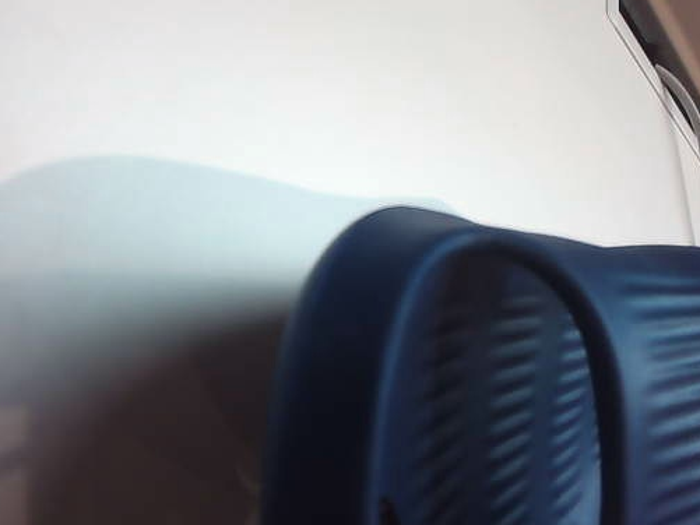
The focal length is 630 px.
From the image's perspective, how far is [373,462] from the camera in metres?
0.087

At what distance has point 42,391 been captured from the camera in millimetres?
121

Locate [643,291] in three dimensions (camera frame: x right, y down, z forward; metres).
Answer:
(0.049, 0.005, 0.103)

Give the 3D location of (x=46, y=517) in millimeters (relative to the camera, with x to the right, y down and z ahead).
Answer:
(-55, 46, 119)

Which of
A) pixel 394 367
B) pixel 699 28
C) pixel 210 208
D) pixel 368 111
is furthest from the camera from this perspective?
pixel 699 28

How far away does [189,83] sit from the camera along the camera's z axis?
15.3cm

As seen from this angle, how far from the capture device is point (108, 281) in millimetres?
133

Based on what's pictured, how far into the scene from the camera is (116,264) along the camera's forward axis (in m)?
0.134

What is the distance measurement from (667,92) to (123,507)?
466 millimetres

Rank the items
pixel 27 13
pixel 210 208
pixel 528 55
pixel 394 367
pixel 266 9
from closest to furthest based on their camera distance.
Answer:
1. pixel 394 367
2. pixel 27 13
3. pixel 210 208
4. pixel 266 9
5. pixel 528 55

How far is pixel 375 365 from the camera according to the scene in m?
0.090

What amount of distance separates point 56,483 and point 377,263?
7.4 cm

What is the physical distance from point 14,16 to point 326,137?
0.083m

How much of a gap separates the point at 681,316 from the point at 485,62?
0.183m

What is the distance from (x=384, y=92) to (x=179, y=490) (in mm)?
135

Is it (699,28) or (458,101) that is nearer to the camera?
(458,101)

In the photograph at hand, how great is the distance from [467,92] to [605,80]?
0.165m

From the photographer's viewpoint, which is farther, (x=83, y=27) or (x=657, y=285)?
(x=83, y=27)

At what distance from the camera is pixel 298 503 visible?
88 millimetres

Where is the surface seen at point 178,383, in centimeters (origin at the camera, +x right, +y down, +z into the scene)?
(-3.7, 2.6, 14.1)

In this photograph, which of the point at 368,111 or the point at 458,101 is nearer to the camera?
the point at 368,111

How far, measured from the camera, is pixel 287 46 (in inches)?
7.00

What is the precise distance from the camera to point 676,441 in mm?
98
